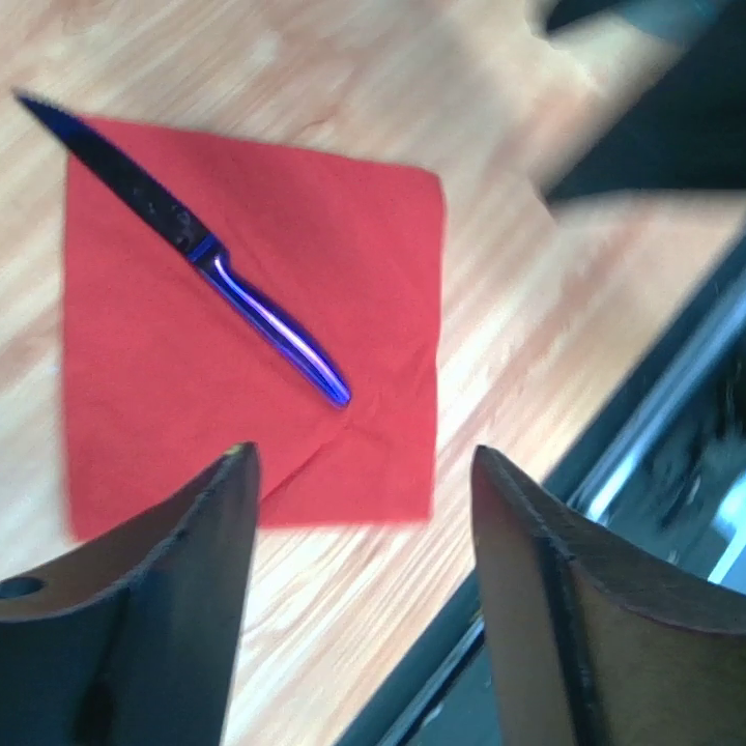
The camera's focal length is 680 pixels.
Q: Reading the camera's view from left to right, is the gripper reached before the blue-purple knife located at (203, 250)?
A: no
Q: Is the part of the paper napkin located at (147, 390) lost if only the right half of the frame is kept?
A: yes
Q: As seen from the camera, a string stretched from the gripper to the blue-purple knife located at (203, 250) would run in which direction, right or left?
A: left
